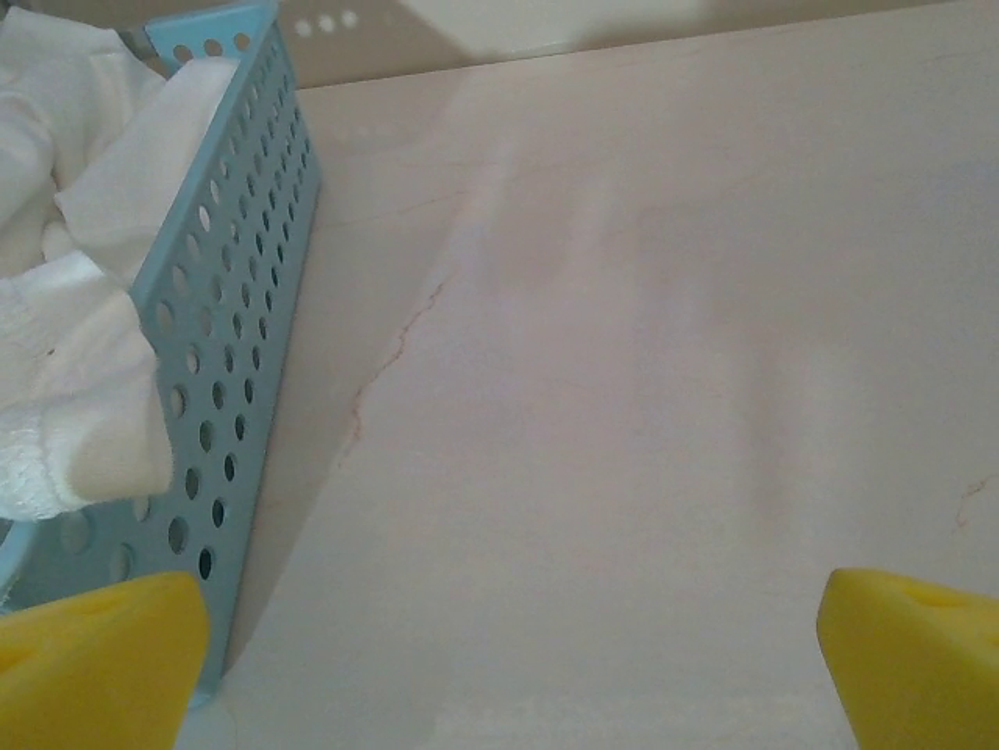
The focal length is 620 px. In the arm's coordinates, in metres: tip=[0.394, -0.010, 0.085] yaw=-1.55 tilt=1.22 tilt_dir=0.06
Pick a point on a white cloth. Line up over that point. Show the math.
White cloth: at (78, 391)
Spot straight below the gripper: (548, 727)
Gap right in the image ≈ -0.072 m
Gap up in the image ≈ 0.032 m
Image right, in the arm's axes = (cos(yaw), sin(yaw)) = (cos(-1.55), sin(-1.55)) = (0.021, -1.000)
Image up, in the arm's axes = (-sin(yaw), cos(yaw)) = (1.000, 0.021)
Move = gap right × image right + gap up × image up = -0.072 × (0.021, -1.000) + 0.032 × (1.000, 0.021) = (0.030, 0.073) m
New position = tip + move = (0.394, -0.010) + (0.030, 0.073) = (0.424, 0.063) m
Length of the move = √(0.030² + 0.073²) = 0.079 m
Lined up to begin with (within 0.02 m)? 0.079 ≥ 0.02, so no
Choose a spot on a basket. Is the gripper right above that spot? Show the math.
Basket: at (234, 360)
Spot straight below the gripper: (548, 727)
Gap right in the image ≈ -0.090 m
Gap up in the image ≈ 0.096 m
Image right, in the arm's axes = (cos(yaw), sin(yaw)) = (cos(-1.55), sin(-1.55)) = (0.021, -1.000)
Image up, in the arm's axes = (-sin(yaw), cos(yaw)) = (1.000, 0.021)
Move = gap right × image right + gap up × image up = -0.090 × (0.021, -1.000) + 0.096 × (1.000, 0.021) = (0.094, 0.092) m
New position = tip + move = (0.394, -0.010) + (0.094, 0.092) = (0.488, 0.082) m
Length of the move = √(0.094² + 0.092²) = 0.132 m
Lined up (within 0.02 m)? 0.132 ≥ 0.02, so no
